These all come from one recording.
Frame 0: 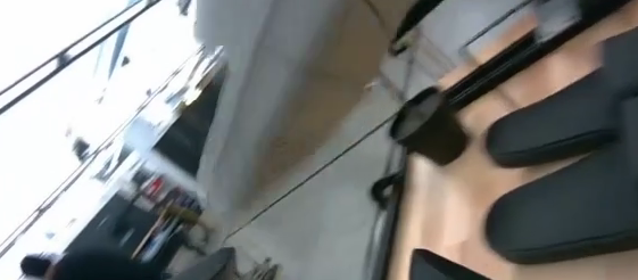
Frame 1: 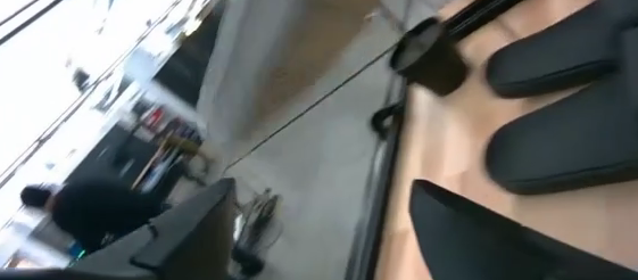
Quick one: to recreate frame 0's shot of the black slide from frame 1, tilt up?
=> yes
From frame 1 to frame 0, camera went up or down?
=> up
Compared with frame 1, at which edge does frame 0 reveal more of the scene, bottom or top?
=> top
